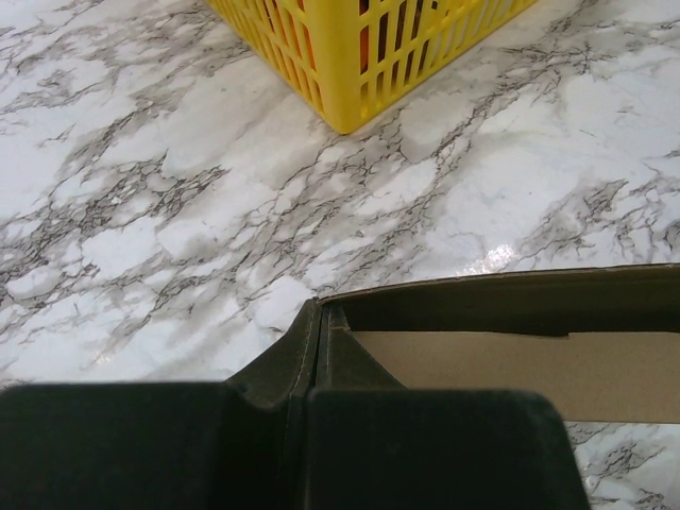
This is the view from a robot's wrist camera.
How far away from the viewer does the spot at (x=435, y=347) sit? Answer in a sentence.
Seen from the camera, the spot at (x=435, y=347) lies at a depth of 6.5 inches.
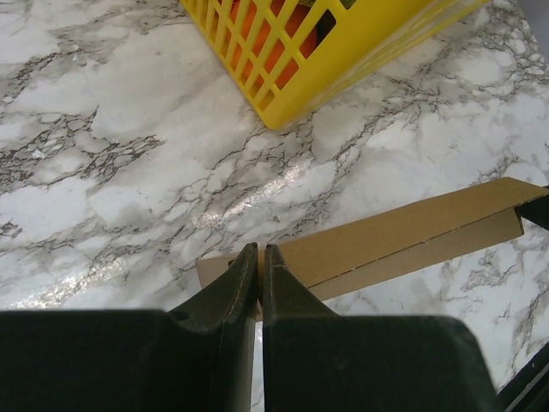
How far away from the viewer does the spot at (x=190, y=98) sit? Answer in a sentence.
Seen from the camera, the spot at (x=190, y=98) lies at a depth of 12.0 inches.
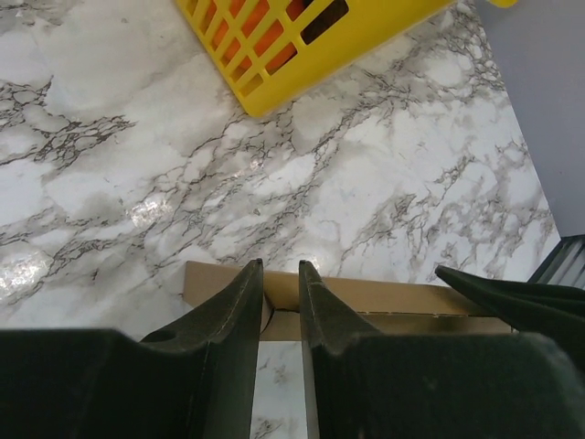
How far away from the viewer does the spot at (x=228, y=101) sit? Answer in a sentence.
Seen from the camera, the spot at (x=228, y=101) lies at a depth of 12.2 inches.
